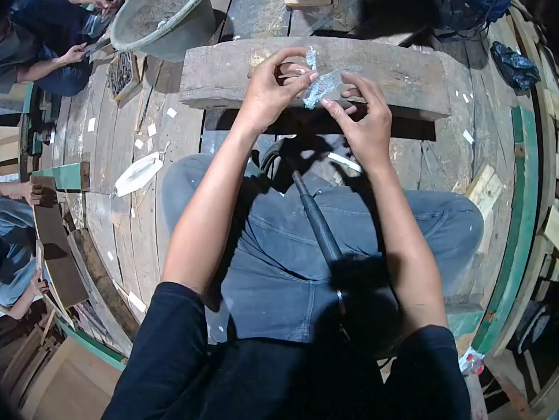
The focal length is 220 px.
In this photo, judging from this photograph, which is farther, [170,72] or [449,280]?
[170,72]

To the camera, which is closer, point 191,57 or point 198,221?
point 198,221

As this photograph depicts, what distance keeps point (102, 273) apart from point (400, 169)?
3.522 feet

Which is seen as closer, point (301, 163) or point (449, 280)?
point (449, 280)

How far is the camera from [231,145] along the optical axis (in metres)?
0.268

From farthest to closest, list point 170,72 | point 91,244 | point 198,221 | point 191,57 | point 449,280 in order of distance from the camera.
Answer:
point 91,244
point 170,72
point 191,57
point 449,280
point 198,221

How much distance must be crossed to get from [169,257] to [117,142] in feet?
1.871

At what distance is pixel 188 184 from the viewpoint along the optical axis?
1.031ft

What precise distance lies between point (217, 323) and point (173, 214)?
0.671 ft

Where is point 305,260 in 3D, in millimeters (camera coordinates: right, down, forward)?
(50, 97, 420)

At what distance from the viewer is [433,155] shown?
477 millimetres

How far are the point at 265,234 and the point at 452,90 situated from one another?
65.5 cm

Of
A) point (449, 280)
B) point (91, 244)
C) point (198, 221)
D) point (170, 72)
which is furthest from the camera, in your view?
point (91, 244)

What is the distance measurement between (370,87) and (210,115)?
1.343 feet

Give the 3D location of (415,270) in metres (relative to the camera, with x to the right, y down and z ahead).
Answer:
(0.190, 0.088, 0.267)

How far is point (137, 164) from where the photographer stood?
0.565 metres

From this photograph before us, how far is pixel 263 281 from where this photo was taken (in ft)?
1.139

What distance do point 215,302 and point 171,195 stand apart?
0.189 metres

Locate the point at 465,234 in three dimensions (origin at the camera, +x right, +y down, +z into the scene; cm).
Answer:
(30.8, 4.5, 27.6)

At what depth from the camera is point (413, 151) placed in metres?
0.482

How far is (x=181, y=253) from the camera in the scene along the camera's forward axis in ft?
0.856

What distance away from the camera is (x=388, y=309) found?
0.318 m

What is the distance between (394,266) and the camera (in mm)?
295
